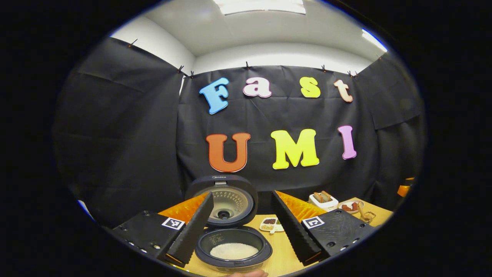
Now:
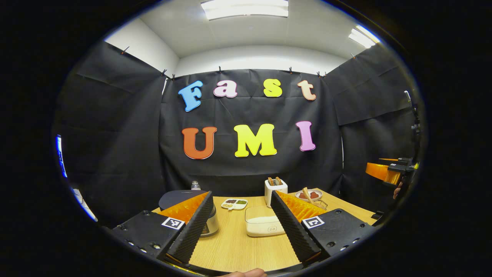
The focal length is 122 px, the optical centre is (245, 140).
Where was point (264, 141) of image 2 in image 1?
[305, 150]
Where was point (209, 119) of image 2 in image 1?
[239, 123]
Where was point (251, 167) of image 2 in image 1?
[290, 180]
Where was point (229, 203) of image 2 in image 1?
[268, 224]
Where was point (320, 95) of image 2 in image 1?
[356, 96]
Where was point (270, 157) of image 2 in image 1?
[311, 168]
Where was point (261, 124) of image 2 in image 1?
[302, 129]
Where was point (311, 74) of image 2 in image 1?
[343, 73]
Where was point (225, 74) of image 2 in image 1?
[254, 70]
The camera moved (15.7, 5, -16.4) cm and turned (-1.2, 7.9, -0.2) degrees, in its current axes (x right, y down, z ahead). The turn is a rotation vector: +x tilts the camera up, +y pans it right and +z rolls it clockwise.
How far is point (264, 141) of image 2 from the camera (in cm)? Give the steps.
In image 1: (305, 150)
Lens distortion: too large to triangulate
Depth ≈ 98.6 cm
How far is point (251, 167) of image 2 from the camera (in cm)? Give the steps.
In image 1: (290, 180)
Lens distortion: too large to triangulate
Depth ≈ 94.7 cm
